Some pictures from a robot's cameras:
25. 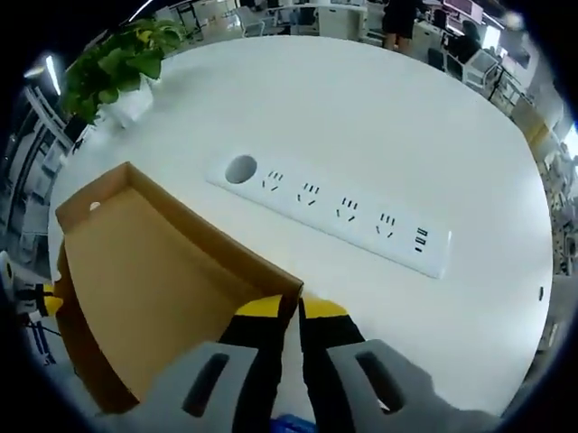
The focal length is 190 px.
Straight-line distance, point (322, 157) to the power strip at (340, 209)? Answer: 67 mm
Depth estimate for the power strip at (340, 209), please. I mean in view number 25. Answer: 181 mm
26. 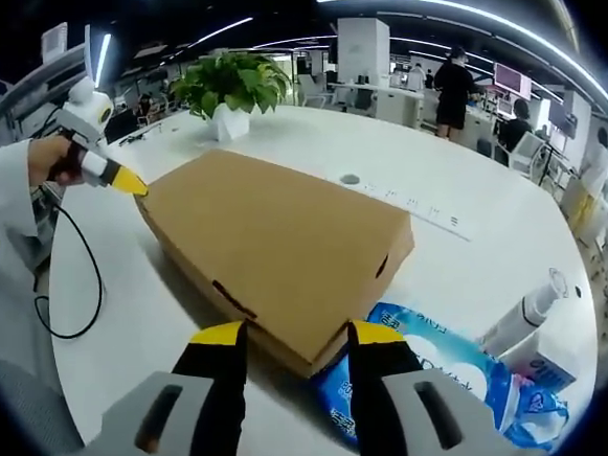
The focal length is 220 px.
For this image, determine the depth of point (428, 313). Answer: 200 mm
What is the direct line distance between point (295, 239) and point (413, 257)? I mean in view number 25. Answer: 117 mm
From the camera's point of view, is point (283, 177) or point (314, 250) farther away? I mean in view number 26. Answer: point (283, 177)
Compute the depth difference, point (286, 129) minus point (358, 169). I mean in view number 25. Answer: 36 mm
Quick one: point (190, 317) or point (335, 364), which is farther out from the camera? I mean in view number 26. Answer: point (190, 317)
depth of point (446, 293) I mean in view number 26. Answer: 216 mm
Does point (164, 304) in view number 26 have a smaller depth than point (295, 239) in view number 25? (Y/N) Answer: N
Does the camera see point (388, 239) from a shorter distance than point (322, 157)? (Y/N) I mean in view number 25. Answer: Y
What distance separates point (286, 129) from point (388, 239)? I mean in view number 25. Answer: 181 mm
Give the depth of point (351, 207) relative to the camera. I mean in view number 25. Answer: 181 mm
